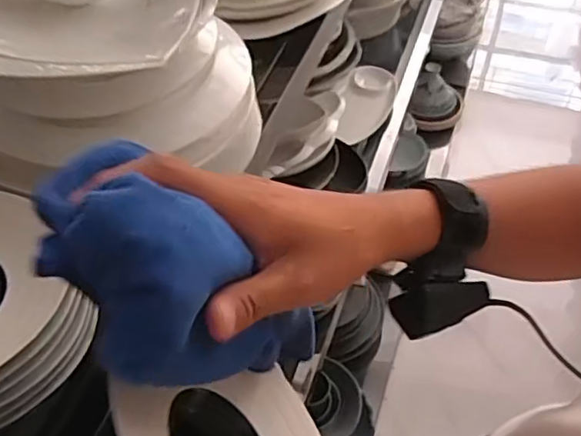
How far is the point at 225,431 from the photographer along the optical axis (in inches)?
14.47

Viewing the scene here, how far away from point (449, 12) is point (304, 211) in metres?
2.111

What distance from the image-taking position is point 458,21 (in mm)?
2208

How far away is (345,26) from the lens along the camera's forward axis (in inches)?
51.23

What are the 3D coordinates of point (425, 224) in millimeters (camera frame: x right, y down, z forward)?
(78, 5, 333)

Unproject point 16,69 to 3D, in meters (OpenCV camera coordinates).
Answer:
(-0.210, -0.111, 0.518)

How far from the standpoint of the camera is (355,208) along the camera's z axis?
31.8cm

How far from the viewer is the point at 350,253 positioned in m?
0.300

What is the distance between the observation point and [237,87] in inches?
30.33

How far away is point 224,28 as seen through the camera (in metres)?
0.775

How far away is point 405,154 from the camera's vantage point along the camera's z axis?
5.739 feet

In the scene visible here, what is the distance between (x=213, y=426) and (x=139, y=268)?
0.183 m

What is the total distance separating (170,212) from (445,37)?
7.179ft

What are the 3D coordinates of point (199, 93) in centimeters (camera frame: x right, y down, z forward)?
(-9.7, -13.5, 71.2)

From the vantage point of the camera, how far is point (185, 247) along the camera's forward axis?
0.760 feet
